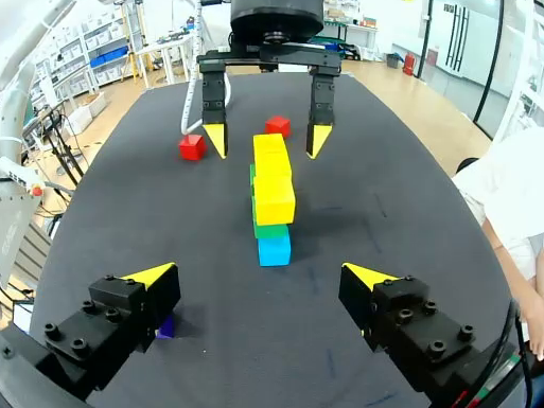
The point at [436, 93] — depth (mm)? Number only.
2577
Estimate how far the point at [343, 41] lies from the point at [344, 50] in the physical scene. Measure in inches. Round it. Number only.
6
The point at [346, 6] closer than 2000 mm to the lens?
nope
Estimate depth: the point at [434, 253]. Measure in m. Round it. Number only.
0.22
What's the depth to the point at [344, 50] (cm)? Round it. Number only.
309
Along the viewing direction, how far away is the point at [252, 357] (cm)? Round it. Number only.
16
